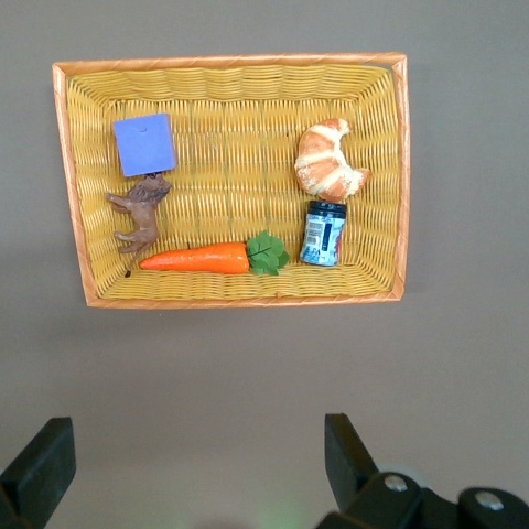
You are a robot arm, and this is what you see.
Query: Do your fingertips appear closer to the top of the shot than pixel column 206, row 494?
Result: Yes.
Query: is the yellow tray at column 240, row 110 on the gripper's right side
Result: Yes.
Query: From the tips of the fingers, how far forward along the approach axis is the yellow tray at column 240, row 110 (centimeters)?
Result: It's 39.5 centimeters.
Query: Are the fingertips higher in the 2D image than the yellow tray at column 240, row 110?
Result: No.
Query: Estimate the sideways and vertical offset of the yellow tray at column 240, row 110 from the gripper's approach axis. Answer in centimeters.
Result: It's 2.9 centimeters right and 21.0 centimeters up.
